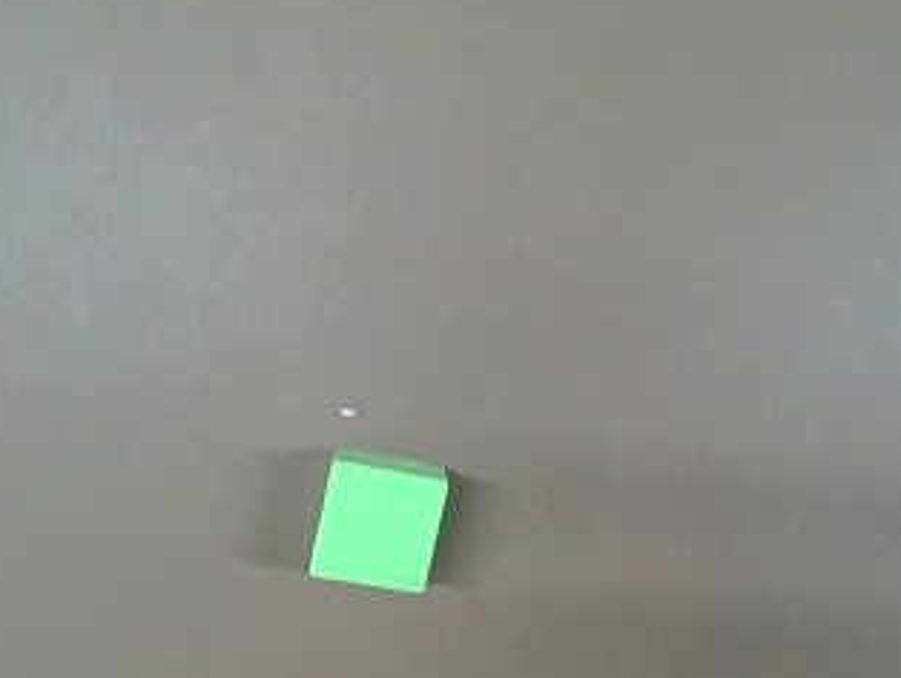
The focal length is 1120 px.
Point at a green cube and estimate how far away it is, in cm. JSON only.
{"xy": [385, 504], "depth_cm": 56.2}
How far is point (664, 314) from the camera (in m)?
0.619
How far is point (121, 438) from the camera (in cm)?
61.2
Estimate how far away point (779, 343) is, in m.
0.623
